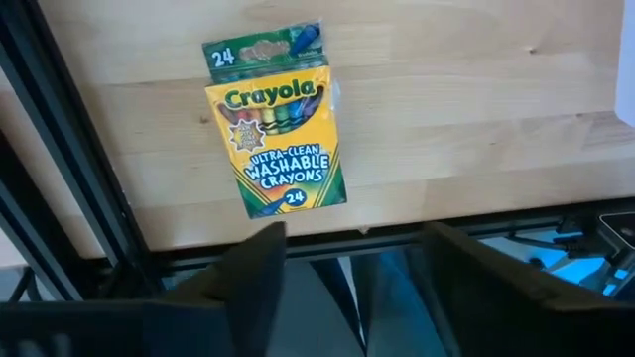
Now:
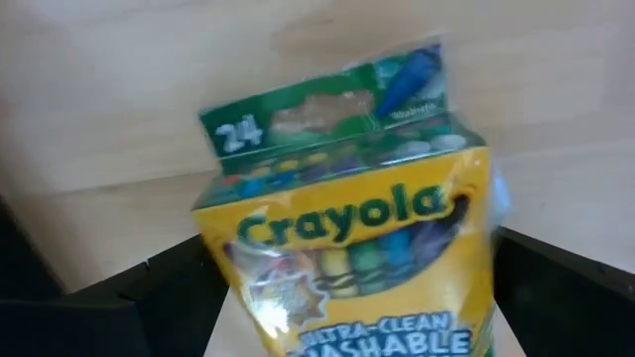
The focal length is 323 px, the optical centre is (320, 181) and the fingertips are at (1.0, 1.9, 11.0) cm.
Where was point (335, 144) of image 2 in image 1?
[270, 66]
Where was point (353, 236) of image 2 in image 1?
[276, 102]
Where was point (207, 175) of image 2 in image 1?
[203, 79]
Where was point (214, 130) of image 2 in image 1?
[210, 54]
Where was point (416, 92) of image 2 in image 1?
[308, 44]
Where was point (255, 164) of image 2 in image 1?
[229, 73]
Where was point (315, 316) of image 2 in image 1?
[258, 145]
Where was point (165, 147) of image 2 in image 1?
[181, 62]
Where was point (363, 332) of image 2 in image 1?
[281, 155]
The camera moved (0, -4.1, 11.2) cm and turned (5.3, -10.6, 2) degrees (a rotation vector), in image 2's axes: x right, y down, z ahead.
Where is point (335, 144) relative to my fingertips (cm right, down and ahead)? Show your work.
In image 1: (270, 66)
Lens distortion: small
Corrected for the turn = (270, 66) rotated by (-5.3, 10.6, -2) degrees = (327, 101)
Shift in y = 101 - 144 = -43 px
Pixels from centre = 101 - 181 = -80 px
Depth = (focal length · move down - pixels from centre · move ahead) / shift = (323 · (-4.1) - (-80) · 11.2) / (-43) = (-1324.3 - (-896)) / (-43) = -428.3 / (-43) = 10.0 cm
Right of the camera = (x - centre x) · depth / focal length = (335 - 320) · 10.0 / 323 = 0.5 cm
Down from the camera = (y - centre y) · depth / focal length = (144 - 181) · 10.0 / 323 = -1.1 cm
From the fingertips = (right, down, depth) - fingertips = (0.5, -1.1, 10.0) - (1.0, 1.9, 11.0) = (-0.5, -3.0, -1.0) cm
Between the fingers? no
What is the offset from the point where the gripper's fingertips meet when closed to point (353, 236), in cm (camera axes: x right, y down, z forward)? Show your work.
In image 1: (276, 102)
Lens distortion: small
Corrected for the turn = (276, 102) rotated by (-5.3, 10.6, -2) degrees = (334, 134)
Shift in y = 134 - 236 = -102 px
Pixels from centre = 134 - 181 = -47 px
Depth = (focal length · move down - pixels from centre · move ahead) / shift = (323 · (-4.1) - (-47) · 11.2) / (-102) = (-1324.3 - (-526.4)) / (-102) = -797.9 / (-102) = 7.8 cm
Right of the camera = (x - centre x) · depth / focal length = (353 - 320) · 7.8 / 323 = 0.8 cm
Down from the camera = (y - centre y) · depth / focal length = (236 - 181) · 7.8 / 323 = 1.3 cm
From the fingertips = (right, down, depth) - fingertips = (0.8, 1.3, 7.8) - (1.0, 1.9, 11.0) = (-0.2, -0.6, -3.2) cm
Between the fingers? maybe
